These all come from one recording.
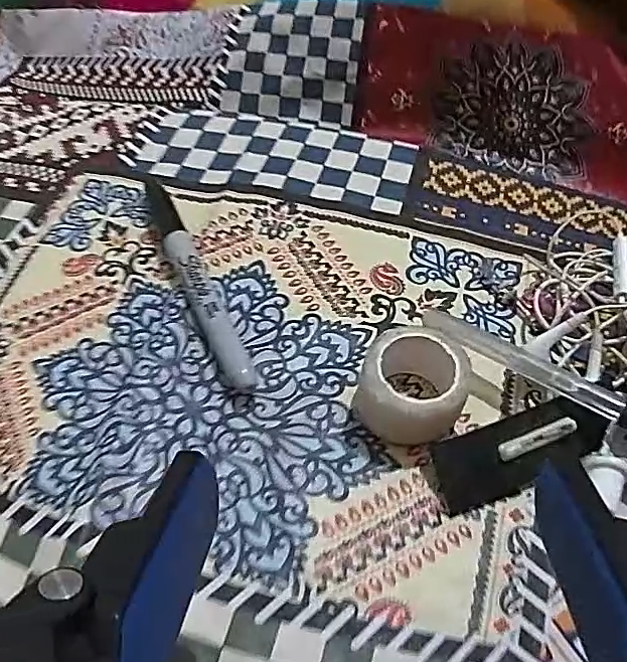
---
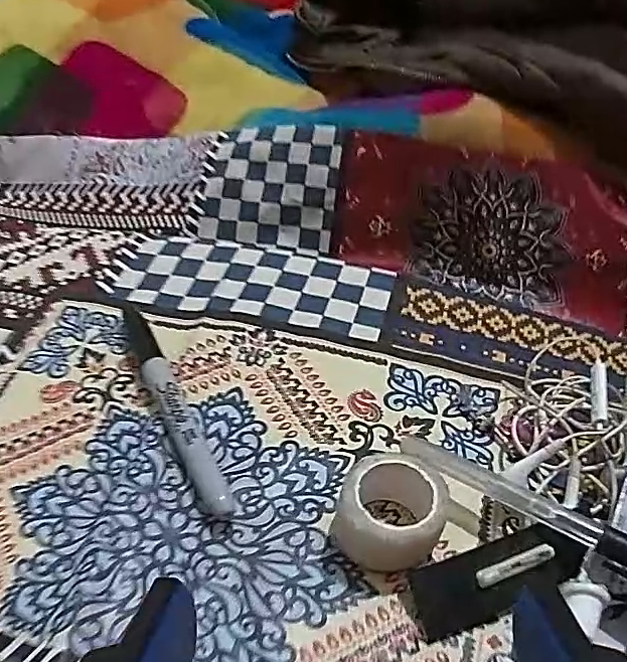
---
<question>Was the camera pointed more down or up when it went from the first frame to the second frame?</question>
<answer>up</answer>
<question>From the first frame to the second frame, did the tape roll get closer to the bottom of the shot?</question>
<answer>yes</answer>
